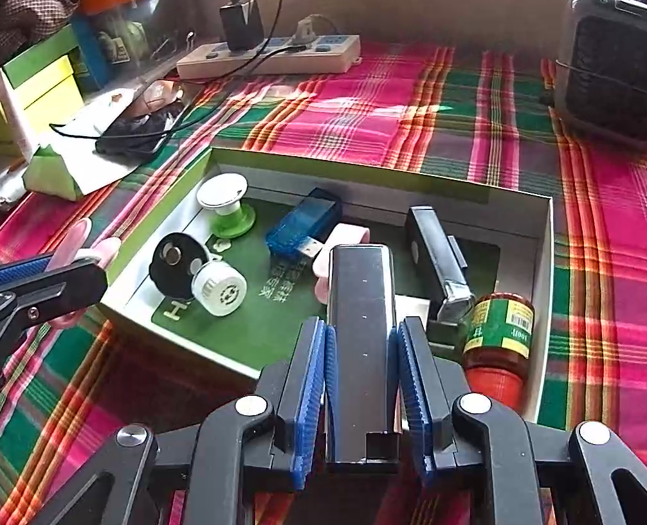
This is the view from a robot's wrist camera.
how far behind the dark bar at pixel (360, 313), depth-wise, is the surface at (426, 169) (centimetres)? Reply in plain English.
Just about 16.4 cm.
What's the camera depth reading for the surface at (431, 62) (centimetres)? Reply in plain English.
Somewhere near 42.7 cm.
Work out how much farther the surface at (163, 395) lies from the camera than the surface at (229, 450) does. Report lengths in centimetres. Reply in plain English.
Depth difference is 13.0 cm.
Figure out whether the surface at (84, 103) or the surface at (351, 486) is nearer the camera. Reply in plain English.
It looks like the surface at (351, 486) is nearer.
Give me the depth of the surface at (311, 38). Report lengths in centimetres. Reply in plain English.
Approximately 44.8 cm.
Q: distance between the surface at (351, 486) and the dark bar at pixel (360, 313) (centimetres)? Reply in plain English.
Best guess: 9.1 cm.
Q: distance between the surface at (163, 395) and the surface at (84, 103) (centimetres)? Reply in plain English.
roughly 57.9 cm
